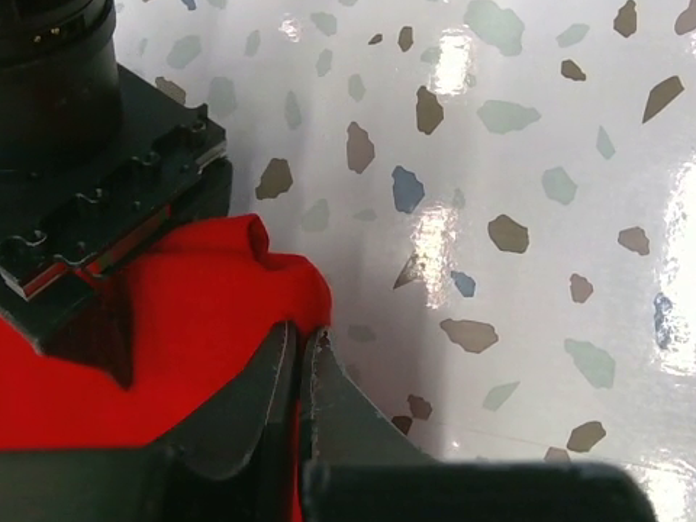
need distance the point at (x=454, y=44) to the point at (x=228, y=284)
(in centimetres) around 13.3 centimetres
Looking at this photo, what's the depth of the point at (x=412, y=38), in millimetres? around 224 millimetres
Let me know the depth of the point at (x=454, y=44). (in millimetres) around 218 millimetres
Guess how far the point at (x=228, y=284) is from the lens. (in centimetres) around 15.7 centimetres
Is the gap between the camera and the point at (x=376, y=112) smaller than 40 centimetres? yep
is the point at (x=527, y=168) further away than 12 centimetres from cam yep
